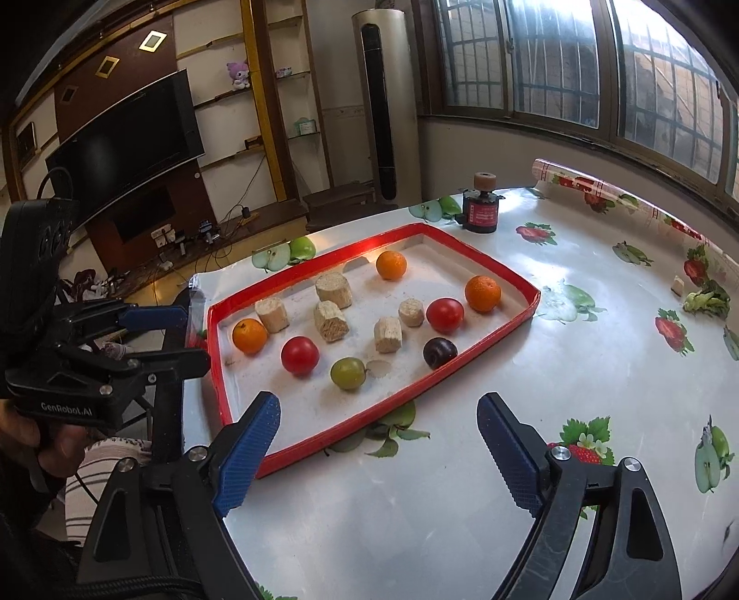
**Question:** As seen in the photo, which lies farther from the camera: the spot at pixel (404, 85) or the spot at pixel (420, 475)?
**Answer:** The spot at pixel (404, 85)

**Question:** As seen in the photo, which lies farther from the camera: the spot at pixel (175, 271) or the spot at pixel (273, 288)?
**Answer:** The spot at pixel (175, 271)

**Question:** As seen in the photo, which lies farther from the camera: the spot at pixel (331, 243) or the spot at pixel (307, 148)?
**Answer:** The spot at pixel (307, 148)

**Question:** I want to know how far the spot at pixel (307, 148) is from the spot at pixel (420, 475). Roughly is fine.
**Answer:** Around 216 cm

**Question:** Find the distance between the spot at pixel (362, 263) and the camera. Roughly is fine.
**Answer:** Around 36 cm

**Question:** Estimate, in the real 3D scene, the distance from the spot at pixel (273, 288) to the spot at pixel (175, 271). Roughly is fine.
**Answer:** Around 162 cm

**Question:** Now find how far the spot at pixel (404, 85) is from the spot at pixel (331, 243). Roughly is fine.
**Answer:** Around 179 cm

